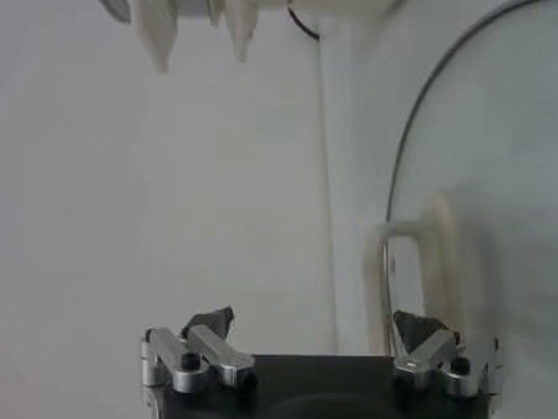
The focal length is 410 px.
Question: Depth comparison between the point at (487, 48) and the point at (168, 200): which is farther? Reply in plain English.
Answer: The point at (168, 200) is more distant.

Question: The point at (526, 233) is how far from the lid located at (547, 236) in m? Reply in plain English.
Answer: roughly 0.013 m

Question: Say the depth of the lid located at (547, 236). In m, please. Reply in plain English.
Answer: The depth is 0.179 m.

